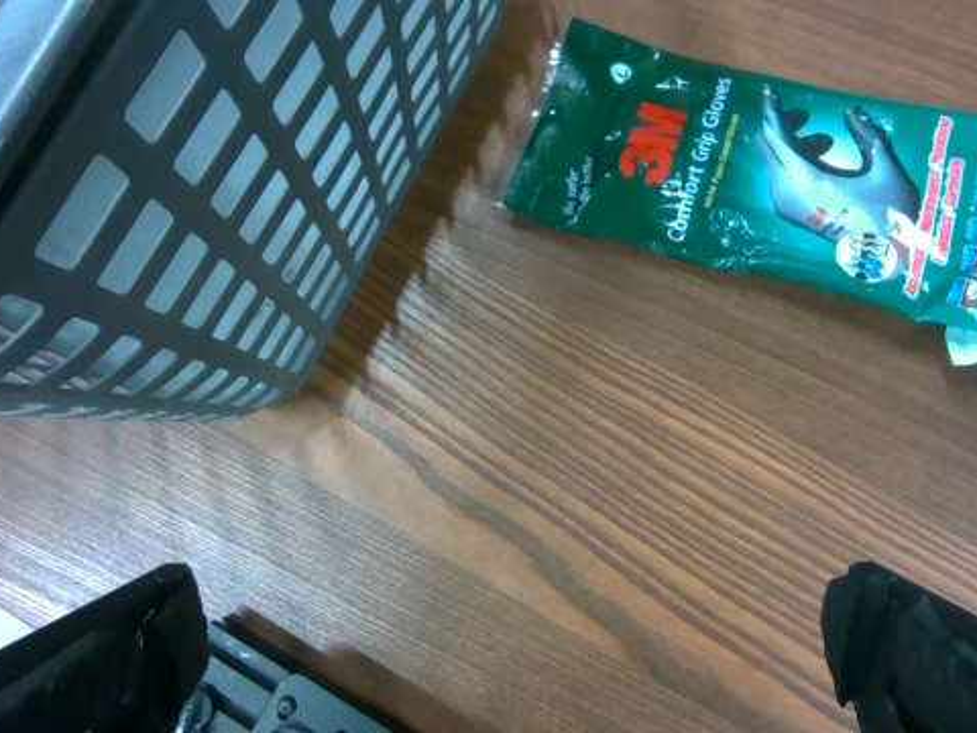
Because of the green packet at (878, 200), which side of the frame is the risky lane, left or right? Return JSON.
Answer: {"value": "right"}
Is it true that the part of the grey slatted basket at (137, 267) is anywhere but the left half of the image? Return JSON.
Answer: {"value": "no"}
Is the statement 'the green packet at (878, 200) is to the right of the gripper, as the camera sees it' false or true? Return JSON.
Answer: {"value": "true"}
